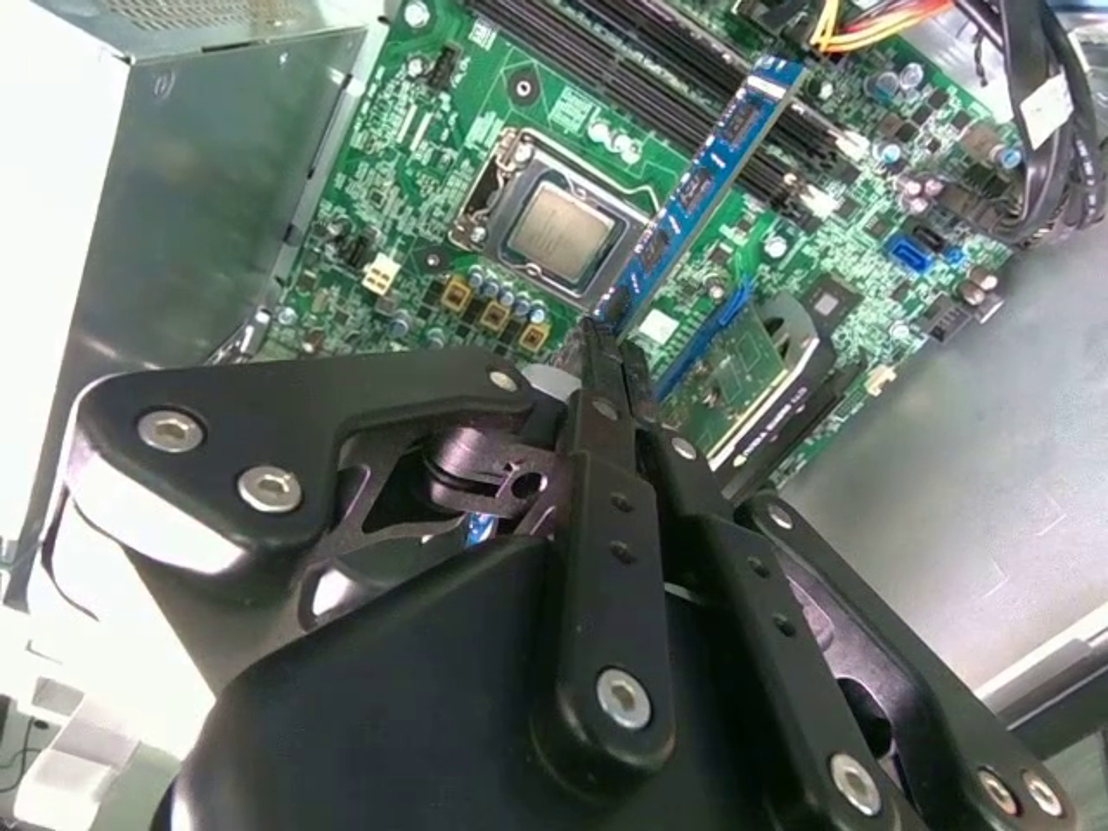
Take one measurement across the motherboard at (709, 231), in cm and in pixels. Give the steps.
Real size ≈ 25.5 cm
Opposite edges: (352, 125), (991, 315)
Size in pixels = √((991 − 352)² + (315 − 125)²) = 667 px
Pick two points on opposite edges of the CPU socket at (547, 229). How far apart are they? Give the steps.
Real size ≈ 4.9 cm
Opposite edges: (523, 276), (582, 162)
Size in pixels = √((582 − 523)² + (276 − 162)²) = 128 px
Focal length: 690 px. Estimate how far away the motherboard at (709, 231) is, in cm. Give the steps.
Distance from the camera = focal length × real size ÷ size in pixels = 690 × 25.5 ÷ 667 = 26.4 cm
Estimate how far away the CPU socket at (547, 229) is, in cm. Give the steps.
Distance from the camera = focal length × real size ÷ size in pixels = 690 × 4.9 ÷ 128 = 26.4 cm
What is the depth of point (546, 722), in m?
0.063
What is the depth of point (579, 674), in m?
0.065
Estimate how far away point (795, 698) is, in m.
0.075
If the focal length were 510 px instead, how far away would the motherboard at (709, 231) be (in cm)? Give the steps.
Distance from the camera = focal length × real size ÷ size in pixels = 510 × 25.5 ÷ 667 = 19.5 cm
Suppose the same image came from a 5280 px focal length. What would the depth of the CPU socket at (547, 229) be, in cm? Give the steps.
Distance from the camera = focal length × real size ÷ size in pixels = 5280 × 4.9 ÷ 128 = 202.1 cm
